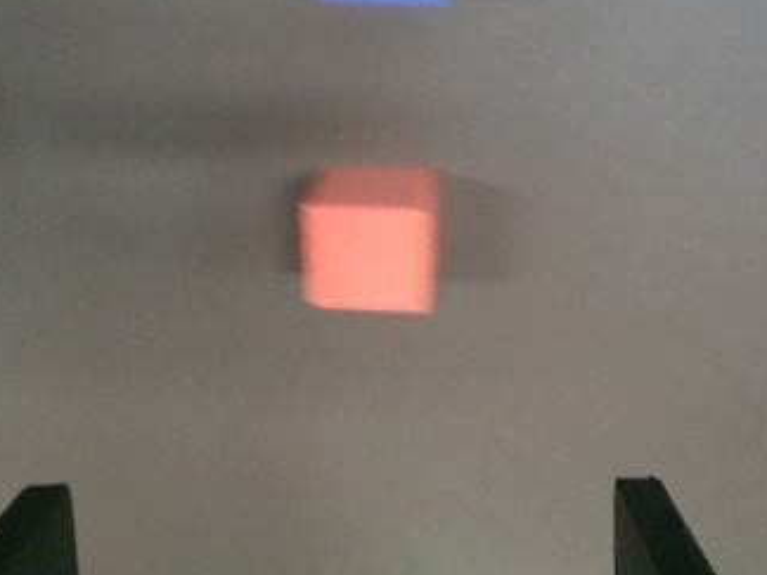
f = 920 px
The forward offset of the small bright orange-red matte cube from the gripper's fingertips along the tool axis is 0.32 meters.
